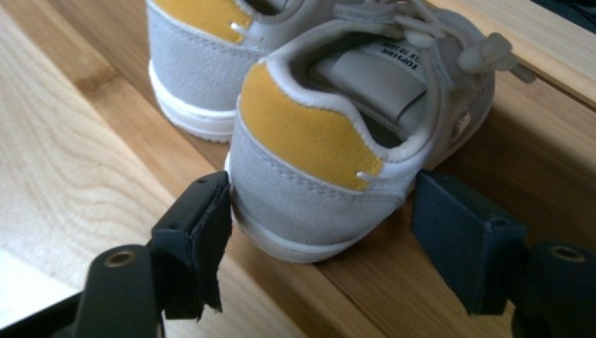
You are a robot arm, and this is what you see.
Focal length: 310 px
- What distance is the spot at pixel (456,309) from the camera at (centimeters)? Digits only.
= 12
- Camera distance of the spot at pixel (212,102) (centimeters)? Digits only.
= 13
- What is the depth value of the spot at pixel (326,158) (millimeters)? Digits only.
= 72
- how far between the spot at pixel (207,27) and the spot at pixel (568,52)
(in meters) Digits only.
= 0.24
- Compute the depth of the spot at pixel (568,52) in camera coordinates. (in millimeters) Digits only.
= 210
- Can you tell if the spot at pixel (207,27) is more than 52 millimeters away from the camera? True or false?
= True
